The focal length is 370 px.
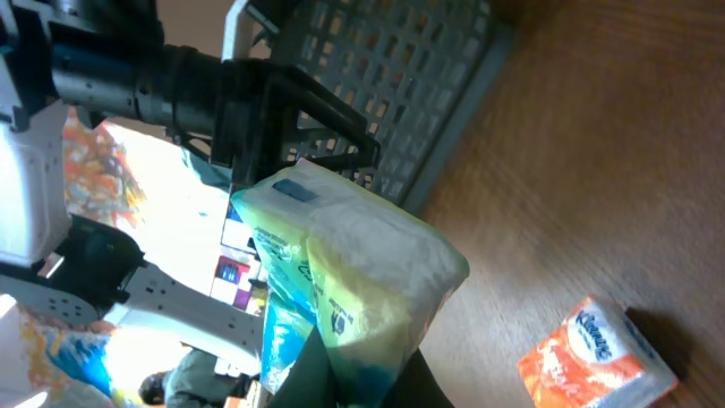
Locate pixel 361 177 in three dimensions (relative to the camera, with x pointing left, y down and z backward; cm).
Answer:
(-0.4, -3.7, -54.2)

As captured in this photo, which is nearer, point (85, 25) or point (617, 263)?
point (85, 25)

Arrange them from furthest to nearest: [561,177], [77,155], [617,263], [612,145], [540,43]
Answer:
[77,155]
[540,43]
[561,177]
[612,145]
[617,263]

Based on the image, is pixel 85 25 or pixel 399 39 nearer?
pixel 85 25

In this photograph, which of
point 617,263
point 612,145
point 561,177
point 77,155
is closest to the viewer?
point 617,263

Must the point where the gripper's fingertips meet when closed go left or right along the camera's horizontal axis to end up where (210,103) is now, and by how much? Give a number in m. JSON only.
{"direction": "left", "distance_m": 0.095}

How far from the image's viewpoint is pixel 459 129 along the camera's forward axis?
0.521m

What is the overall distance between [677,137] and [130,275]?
50.2cm

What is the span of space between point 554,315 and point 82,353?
148.13 inches

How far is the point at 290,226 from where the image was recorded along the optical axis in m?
0.078

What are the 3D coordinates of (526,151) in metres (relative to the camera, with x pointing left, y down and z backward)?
(-0.167, -0.051, -0.367)

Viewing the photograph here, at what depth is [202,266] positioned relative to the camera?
283.9 cm

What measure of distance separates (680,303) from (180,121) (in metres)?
0.311

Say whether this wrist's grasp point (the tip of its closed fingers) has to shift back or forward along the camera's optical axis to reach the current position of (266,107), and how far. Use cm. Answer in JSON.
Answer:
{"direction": "forward", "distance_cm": 11.1}

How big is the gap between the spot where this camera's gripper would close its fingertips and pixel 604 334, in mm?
171

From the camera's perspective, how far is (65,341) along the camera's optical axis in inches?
114.92

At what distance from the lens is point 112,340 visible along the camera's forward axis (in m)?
2.936

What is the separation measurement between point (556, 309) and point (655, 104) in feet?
0.514

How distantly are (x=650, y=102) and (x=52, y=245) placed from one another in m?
0.524

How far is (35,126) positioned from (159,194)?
2.659 m

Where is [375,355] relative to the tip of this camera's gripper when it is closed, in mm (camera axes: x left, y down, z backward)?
(-3, -7, 27)

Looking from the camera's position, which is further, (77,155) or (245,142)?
(77,155)

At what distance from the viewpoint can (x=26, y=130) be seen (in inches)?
10.17

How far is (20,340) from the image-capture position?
2.887m

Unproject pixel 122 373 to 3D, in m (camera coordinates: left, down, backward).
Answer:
(1.948, 1.408, -2.999)

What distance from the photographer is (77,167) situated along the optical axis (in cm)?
250.6

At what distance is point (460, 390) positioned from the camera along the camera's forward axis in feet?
1.126
